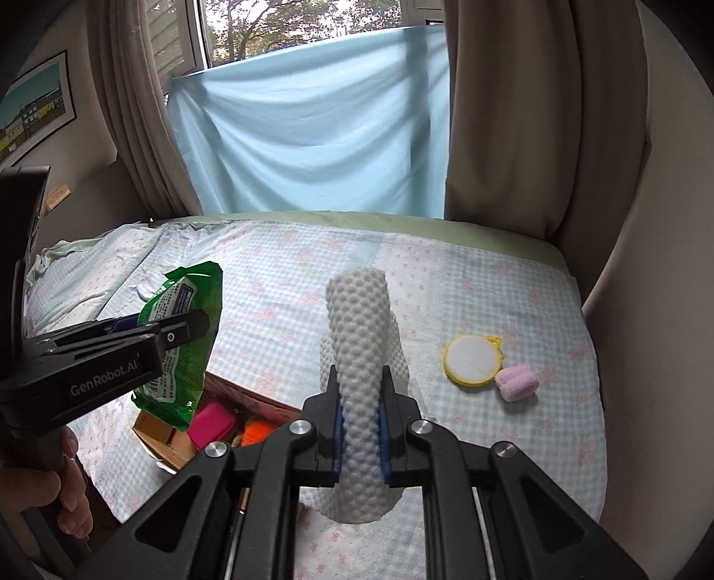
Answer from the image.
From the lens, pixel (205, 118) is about 89.3 centimeters away.
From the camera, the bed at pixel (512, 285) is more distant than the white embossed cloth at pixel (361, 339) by 46.7 centimeters.
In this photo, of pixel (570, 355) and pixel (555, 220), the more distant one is pixel (555, 220).
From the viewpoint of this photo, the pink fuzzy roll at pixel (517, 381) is 38.2 centimeters away.
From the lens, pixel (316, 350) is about 53.3 centimeters away.
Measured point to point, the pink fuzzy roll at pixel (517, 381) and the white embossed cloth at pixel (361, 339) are 39.8 centimeters apart.
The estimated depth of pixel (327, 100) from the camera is 76.8 centimeters.
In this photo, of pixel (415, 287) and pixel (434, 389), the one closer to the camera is pixel (434, 389).
